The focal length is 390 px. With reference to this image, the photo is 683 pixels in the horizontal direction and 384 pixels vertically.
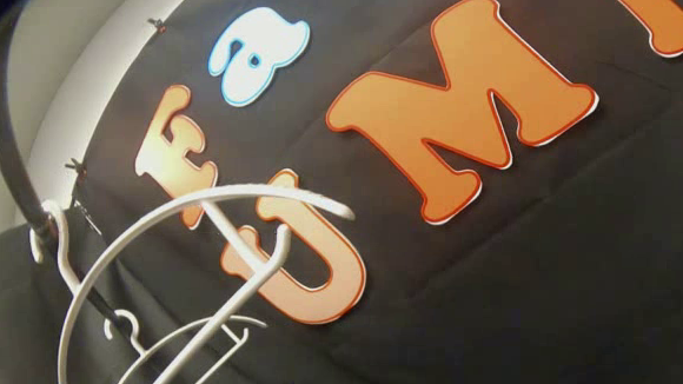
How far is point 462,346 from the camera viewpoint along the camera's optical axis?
24.90 inches

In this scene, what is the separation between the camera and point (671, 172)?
1.481 feet

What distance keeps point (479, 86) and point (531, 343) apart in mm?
532

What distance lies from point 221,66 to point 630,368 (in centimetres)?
114.5

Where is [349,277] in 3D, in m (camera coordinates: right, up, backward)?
(0.012, -0.176, -0.679)

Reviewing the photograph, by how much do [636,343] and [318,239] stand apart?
2.152 feet

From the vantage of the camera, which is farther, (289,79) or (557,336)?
(289,79)

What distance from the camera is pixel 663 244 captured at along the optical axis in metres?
0.47

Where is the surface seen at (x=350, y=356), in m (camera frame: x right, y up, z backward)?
(0.006, -0.393, -0.740)

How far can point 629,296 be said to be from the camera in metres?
0.49

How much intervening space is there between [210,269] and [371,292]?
1.362 feet

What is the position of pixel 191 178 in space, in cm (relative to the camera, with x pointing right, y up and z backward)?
(-35.4, 5.6, -84.6)

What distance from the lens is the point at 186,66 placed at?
2.815 ft

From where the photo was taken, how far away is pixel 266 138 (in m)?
0.74

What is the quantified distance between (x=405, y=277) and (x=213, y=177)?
0.48 meters

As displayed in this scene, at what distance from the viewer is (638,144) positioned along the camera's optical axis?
0.48 meters

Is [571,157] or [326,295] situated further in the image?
[326,295]

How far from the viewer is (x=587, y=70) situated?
0.50 meters

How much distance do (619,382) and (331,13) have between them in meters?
1.03

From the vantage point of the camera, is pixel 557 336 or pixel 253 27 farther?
pixel 253 27

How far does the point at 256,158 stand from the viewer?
753mm
